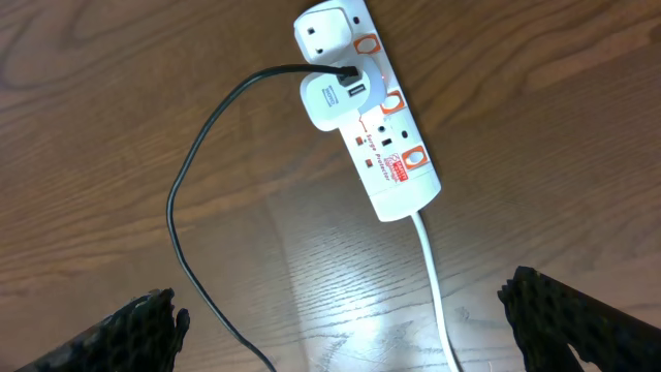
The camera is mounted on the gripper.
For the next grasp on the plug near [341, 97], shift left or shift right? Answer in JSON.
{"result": "right"}
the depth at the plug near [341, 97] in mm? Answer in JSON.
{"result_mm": 275}
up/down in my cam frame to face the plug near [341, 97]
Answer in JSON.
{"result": "up"}
